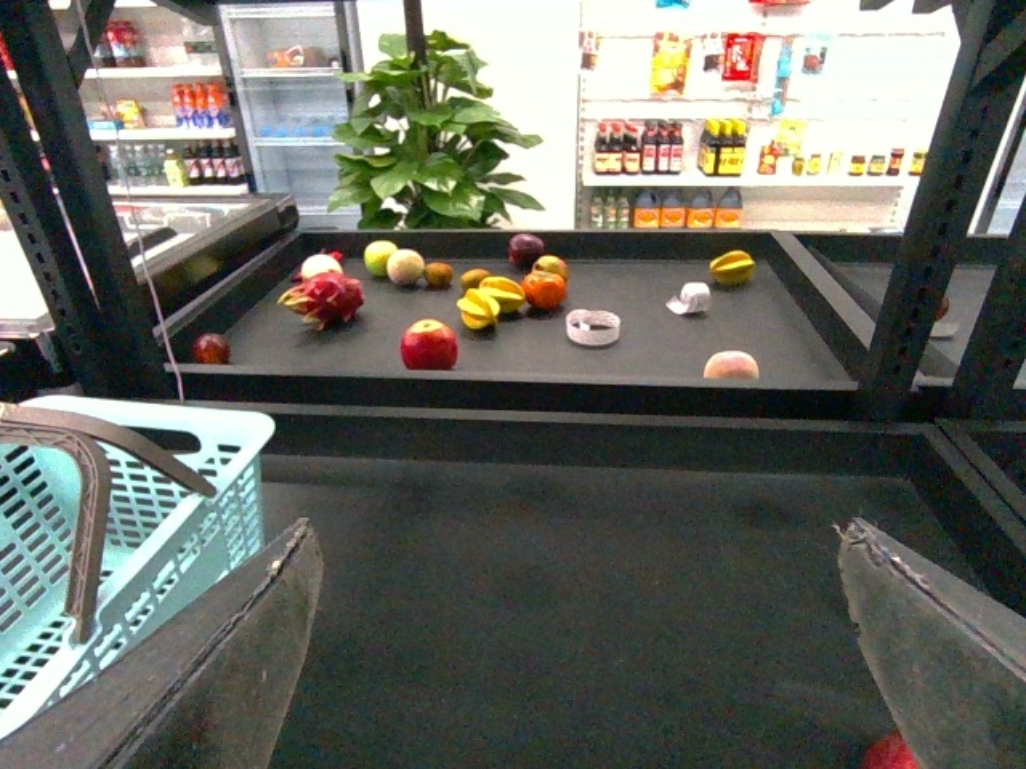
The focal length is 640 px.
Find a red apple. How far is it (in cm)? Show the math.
Position in the image: (428, 348)
Endpoints: (401, 344), (457, 344)
Span in pixels = 457 - 401 = 56 px
Physical span ≈ 9.1 cm
Distance from the camera = focal length · physical span / span in pixels = 640 · 9.1 / 56 = 104.0 cm
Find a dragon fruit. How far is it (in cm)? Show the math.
Position in the image: (329, 297)
Endpoints: (300, 313), (360, 283)
Span in pixels = √((360 - 300)² + (313 - 283)²) = 67 px
Physical span ≈ 13.0 cm
Distance from the camera = focal length · physical span / span in pixels = 640 · 13.0 / 67 = 124.2 cm
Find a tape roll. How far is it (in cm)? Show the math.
Position in the image: (589, 327)
Endpoints: (566, 327), (619, 327)
Span in pixels = 619 - 566 = 53 px
Physical span ≈ 9.5 cm
Distance from the camera = focal length · physical span / span in pixels = 640 · 9.5 / 53 = 114.7 cm
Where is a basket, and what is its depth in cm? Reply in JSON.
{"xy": [172, 540], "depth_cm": 46.1}
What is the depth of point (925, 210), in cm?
68.2
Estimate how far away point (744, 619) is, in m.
0.622
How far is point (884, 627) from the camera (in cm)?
8.8
